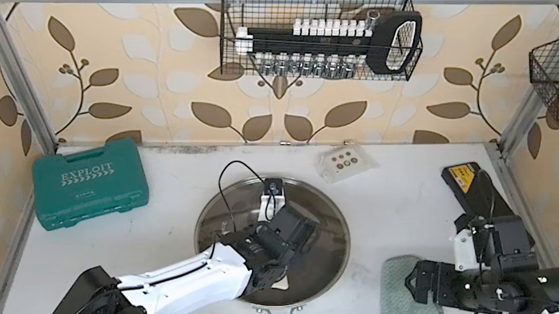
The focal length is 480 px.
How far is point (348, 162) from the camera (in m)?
1.155
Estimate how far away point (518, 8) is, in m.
0.979
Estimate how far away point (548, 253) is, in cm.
107.9
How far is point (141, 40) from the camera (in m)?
1.031
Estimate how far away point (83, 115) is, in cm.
119.8
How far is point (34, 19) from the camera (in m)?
1.005
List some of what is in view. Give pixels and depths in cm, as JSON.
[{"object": "green microfibre cloth", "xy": [399, 305], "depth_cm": 92.8}, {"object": "green plastic tool case", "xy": [77, 184], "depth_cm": 108.5}, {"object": "black socket set holder", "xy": [389, 41], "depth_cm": 85.0}]
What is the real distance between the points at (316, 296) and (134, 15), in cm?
67.0
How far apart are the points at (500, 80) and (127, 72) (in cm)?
85.7
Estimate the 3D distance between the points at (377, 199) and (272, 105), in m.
0.338
